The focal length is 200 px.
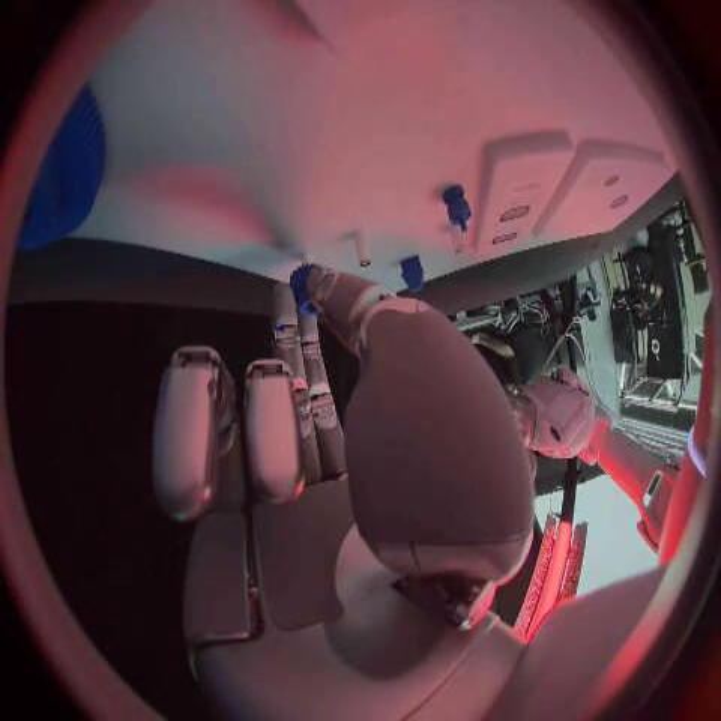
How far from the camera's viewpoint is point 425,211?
0.377 feet

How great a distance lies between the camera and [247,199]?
7.6 centimetres

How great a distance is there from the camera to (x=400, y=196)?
100mm

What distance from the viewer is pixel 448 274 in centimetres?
23.4

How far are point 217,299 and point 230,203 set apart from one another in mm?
118

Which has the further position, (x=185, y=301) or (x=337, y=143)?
(x=185, y=301)

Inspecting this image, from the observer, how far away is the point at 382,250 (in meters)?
0.156

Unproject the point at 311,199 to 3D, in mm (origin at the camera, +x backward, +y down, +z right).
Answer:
(-90, -66, -22)

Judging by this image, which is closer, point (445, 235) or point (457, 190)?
point (457, 190)

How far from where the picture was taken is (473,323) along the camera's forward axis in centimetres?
135.6

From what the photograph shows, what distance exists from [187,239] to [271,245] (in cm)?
5.2

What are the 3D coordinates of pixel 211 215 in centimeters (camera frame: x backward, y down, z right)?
(-7.5, -5.8, -7.2)

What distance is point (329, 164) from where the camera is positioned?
72 mm

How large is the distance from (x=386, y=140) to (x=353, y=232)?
0.063 metres

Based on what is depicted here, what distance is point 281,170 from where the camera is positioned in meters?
0.069

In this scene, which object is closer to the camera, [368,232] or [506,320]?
[368,232]

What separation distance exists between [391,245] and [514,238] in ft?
0.400

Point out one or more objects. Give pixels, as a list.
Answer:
- large blue disc (60,167)
